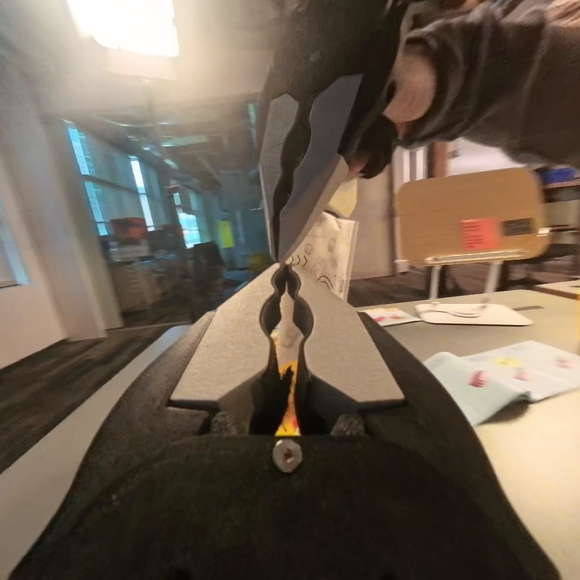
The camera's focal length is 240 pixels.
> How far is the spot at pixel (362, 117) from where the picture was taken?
11.8cm
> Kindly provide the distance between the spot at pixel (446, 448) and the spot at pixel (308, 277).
8.0cm
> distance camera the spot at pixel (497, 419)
32.2cm
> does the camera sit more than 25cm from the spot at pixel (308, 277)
Nope
